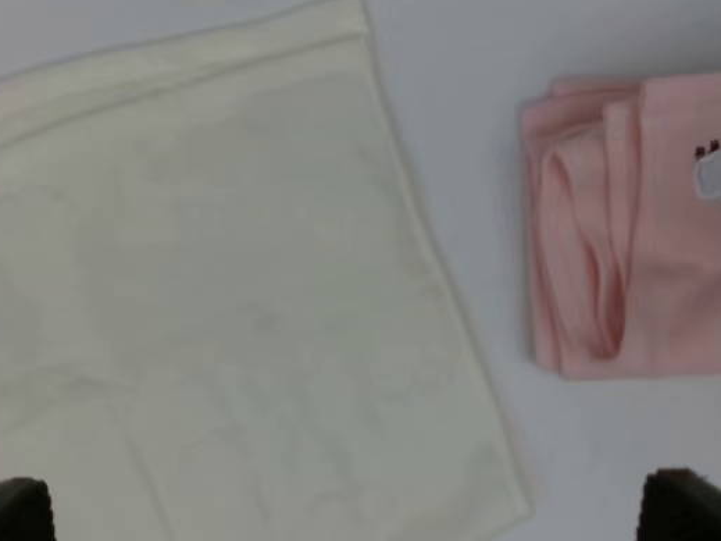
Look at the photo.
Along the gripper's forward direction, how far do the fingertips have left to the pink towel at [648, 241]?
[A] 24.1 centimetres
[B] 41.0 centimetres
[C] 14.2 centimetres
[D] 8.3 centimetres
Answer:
[A]
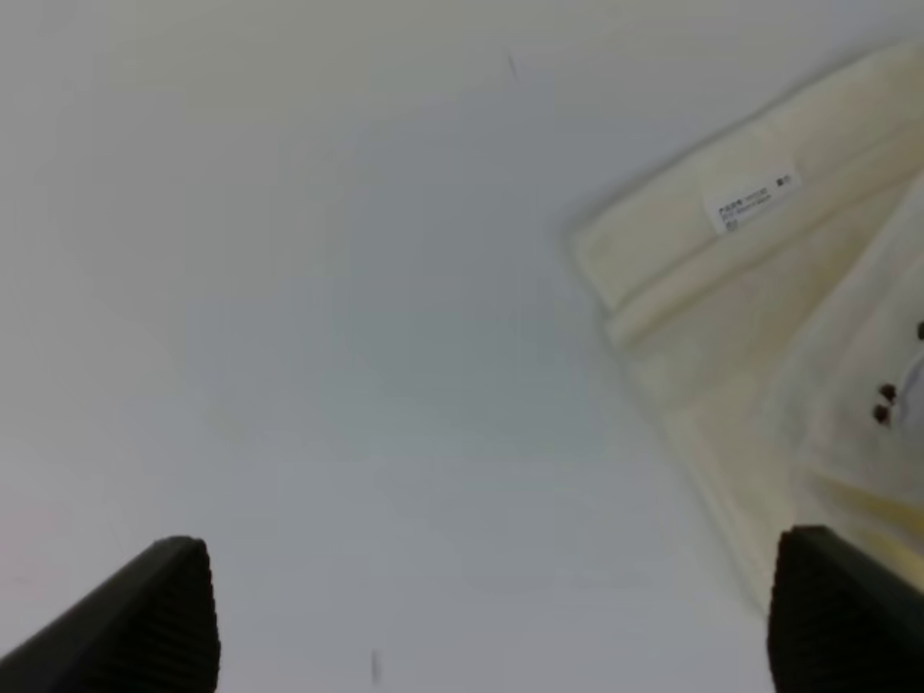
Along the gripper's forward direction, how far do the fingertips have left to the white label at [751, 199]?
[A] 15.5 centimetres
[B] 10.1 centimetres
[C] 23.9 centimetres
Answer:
[A]
